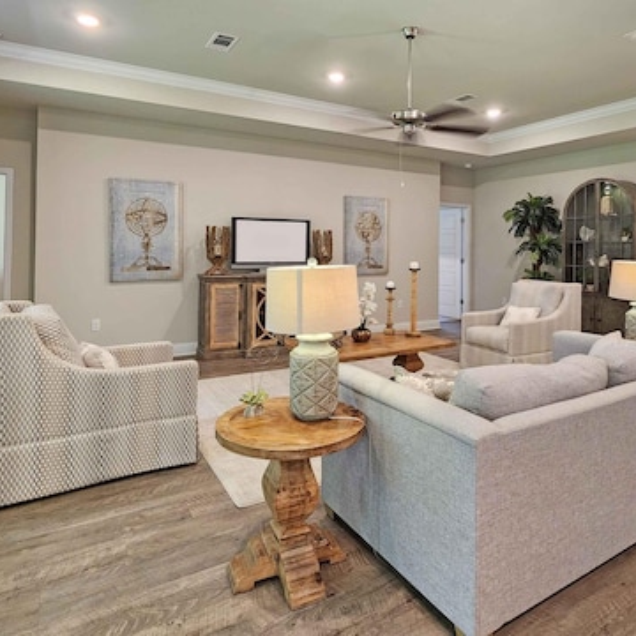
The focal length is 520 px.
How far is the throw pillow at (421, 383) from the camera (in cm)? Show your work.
Edges: (390, 378), (455, 383)
Actual size ≈ 27.7 cm
Apparent size = sqrt((455 - 390)^2 + (383 - 378)^2) = 65 px
Distance = focal length * actual size / apparent size = 520 * 27.7 / 65 = 221.6 cm
